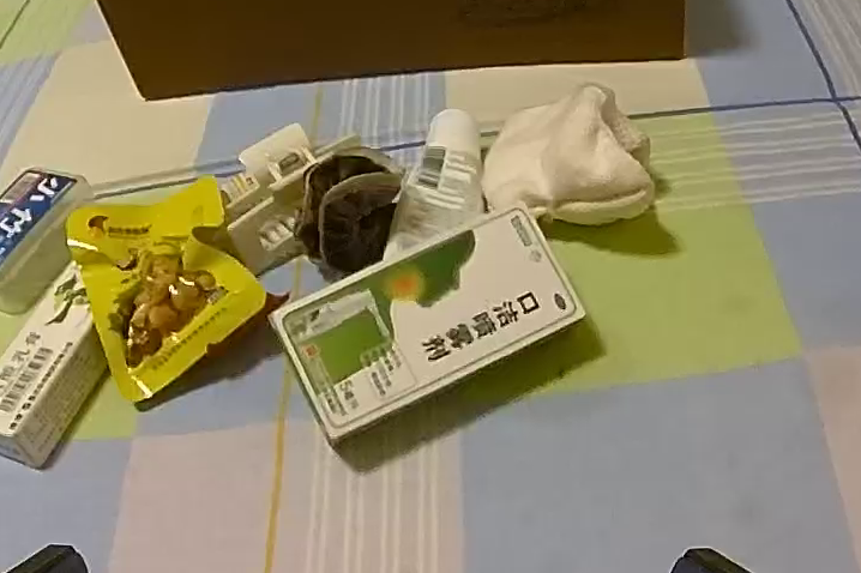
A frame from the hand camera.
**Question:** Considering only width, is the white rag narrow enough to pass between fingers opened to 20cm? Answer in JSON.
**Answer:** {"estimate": true}

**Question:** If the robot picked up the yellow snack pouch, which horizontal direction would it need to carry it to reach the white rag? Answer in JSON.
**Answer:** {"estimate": "right"}

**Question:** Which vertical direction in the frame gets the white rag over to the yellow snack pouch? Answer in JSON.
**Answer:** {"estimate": "down"}

